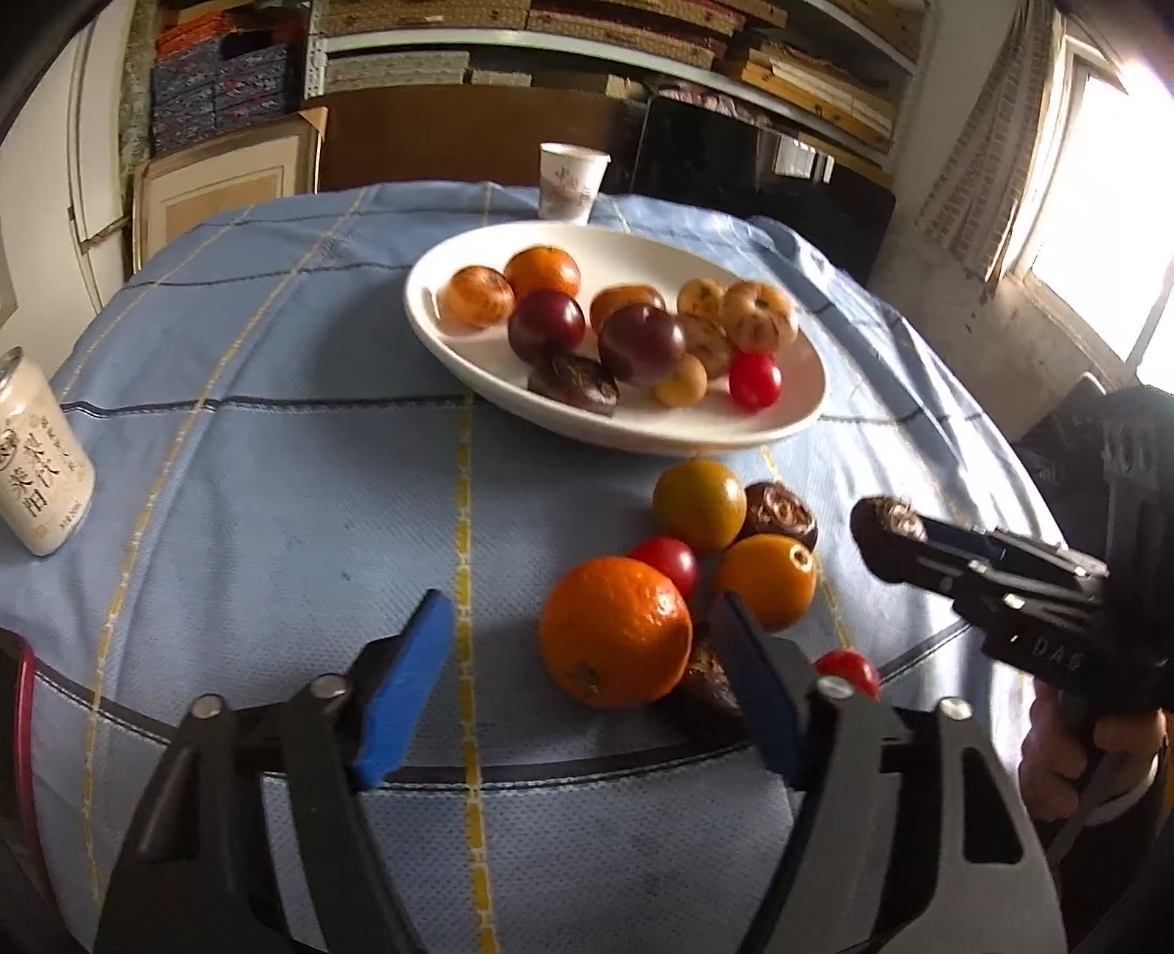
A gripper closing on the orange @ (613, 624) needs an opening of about 0.04 meters.
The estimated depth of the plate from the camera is 0.33 meters.
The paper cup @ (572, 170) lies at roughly 0.37 meters from the camera.
